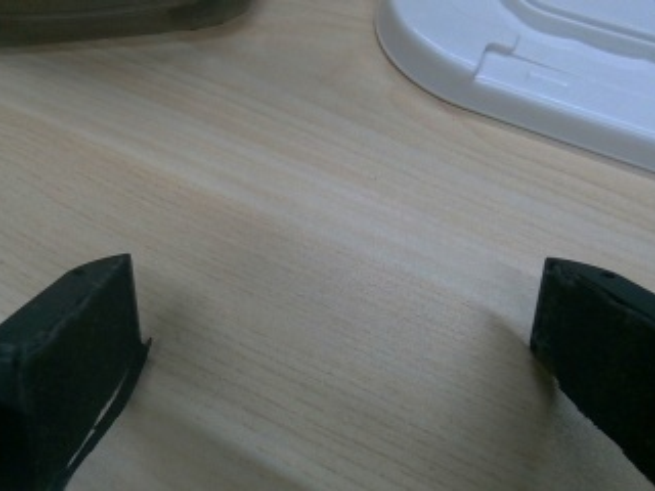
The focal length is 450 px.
Q: Is the distance from the camera to the spot at 455,436 greater than the distance to the spot at 19,121? Yes or no?
A: No.
Q: is the spot at 529,88 nearer to camera compared to the spot at 13,221
Yes or no?
A: No.
Q: Give me the range from the camera to the spot at 119,359. Use cm. No need to be exact. Leave out the unit.
A: 8
Q: Give me the direct distance from the spot at 13,221 to the spot at 19,121. Use cm. No need to be exact. Leave out the unit.
A: 4
Q: Say which is more distant from the camera: the spot at 70,408 or the spot at 119,187.
A: spot at 119,187
